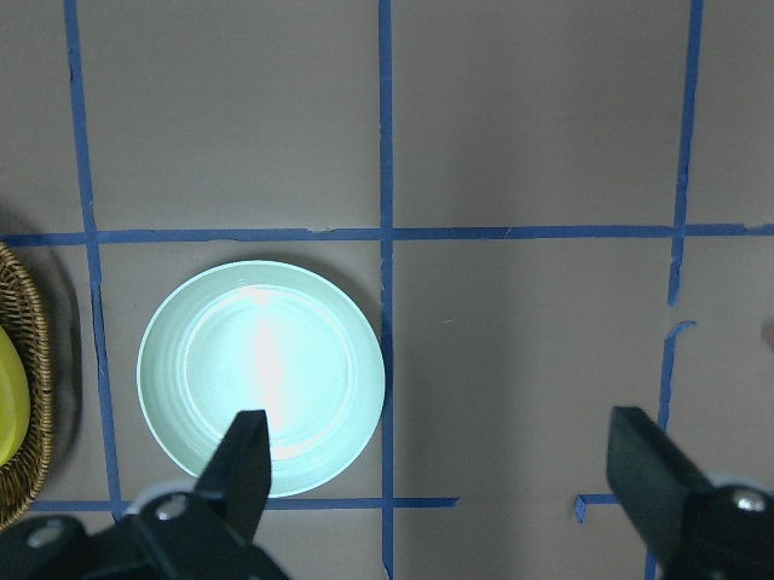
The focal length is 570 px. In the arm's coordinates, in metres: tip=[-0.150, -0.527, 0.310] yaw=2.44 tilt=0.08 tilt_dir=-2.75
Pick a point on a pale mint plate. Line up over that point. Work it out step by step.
Pale mint plate: at (254, 335)
Where the gripper would land: (406, 282)
Offset right in the image ≈ -0.125 m
Offset up in the image ≈ -0.041 m
Image right, in the arm's axes = (cos(yaw), sin(yaw)) = (cos(2.44), sin(2.44)) = (-0.764, 0.645)
Image up, in the arm's axes = (-sin(yaw), cos(yaw)) = (-0.645, -0.764)
Move = offset right * image right + offset up * image up = -0.125 * (-0.764, 0.645) + (-0.041) * (-0.645, -0.764) = (0.122, -0.049) m
Goal = tip + move = (-0.150, -0.527) + (0.122, -0.049) = (-0.028, -0.576) m
Distance to move = sqrt(0.122^2 + (-0.049)^2) = 0.131 m
Lined up already (within 0.02 m)? 0.131 >= 0.02, so no
